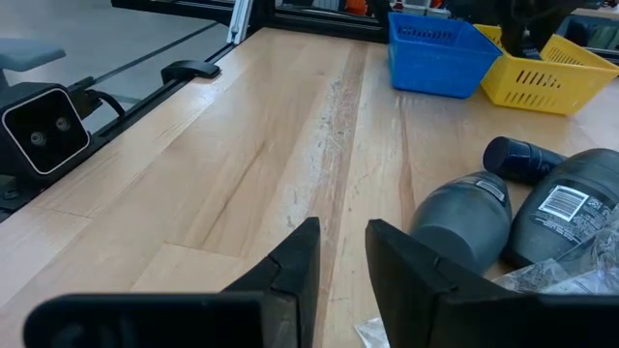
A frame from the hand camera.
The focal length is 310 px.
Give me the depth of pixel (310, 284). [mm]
73 millimetres
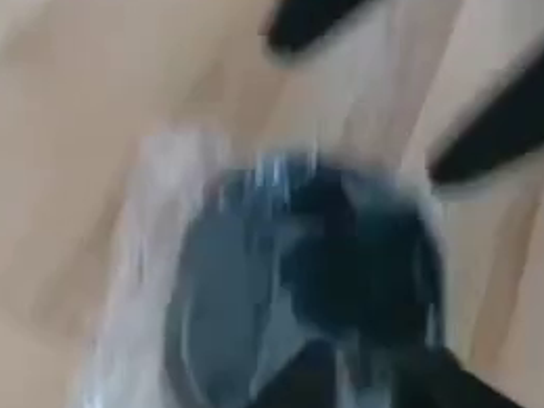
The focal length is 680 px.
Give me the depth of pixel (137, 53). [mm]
238 millimetres
